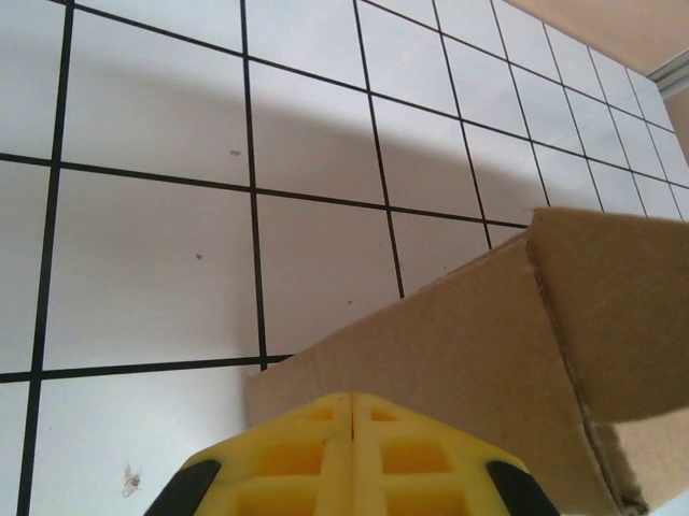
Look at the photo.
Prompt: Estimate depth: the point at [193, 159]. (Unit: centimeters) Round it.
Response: It's roughly 24 centimeters from the lens.

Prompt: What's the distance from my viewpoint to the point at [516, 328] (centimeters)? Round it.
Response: About 9 centimeters.

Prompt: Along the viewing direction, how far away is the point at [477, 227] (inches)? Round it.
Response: 14 inches from the camera.

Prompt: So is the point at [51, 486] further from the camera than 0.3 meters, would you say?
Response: No.

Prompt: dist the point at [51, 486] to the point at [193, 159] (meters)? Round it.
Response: Straight line: 0.17 meters.

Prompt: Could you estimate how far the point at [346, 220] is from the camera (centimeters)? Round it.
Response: Around 28 centimeters.

